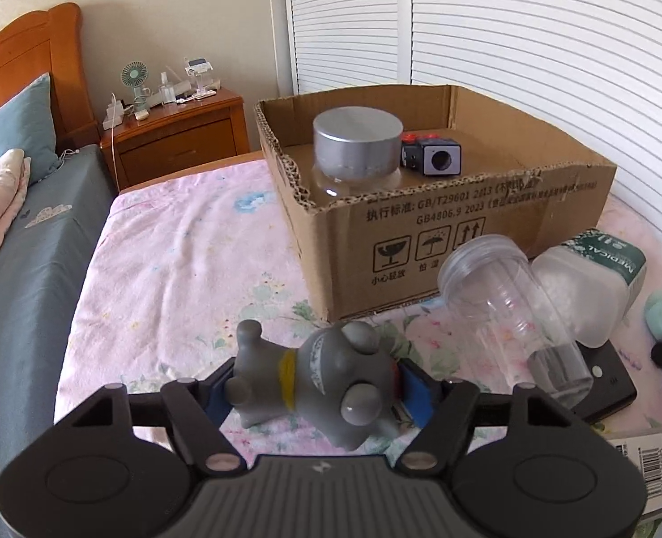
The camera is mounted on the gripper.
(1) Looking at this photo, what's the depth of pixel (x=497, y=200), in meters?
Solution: 0.161 m.
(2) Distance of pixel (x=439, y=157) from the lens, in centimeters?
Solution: 26.1 cm.
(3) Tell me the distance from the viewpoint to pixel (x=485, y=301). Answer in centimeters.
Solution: 15.2 cm.
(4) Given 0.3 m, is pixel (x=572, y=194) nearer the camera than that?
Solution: Yes.
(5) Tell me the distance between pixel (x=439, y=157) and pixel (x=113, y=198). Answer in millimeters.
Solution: 970 mm.
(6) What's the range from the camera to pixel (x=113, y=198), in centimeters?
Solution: 85.2 cm.
